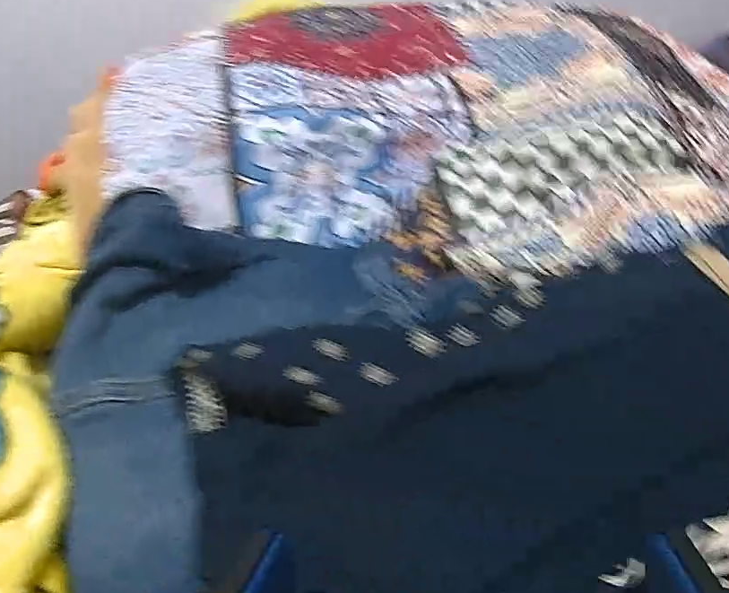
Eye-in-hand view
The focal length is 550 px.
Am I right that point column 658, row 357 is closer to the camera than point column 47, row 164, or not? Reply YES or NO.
YES

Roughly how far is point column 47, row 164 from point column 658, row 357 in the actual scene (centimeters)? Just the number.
46.0

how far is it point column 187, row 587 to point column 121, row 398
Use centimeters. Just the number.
11.0

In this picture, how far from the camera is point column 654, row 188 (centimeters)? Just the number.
31.3

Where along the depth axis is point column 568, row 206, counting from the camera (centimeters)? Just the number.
33.1

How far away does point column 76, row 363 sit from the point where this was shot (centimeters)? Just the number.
28.5

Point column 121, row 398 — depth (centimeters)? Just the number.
27.2

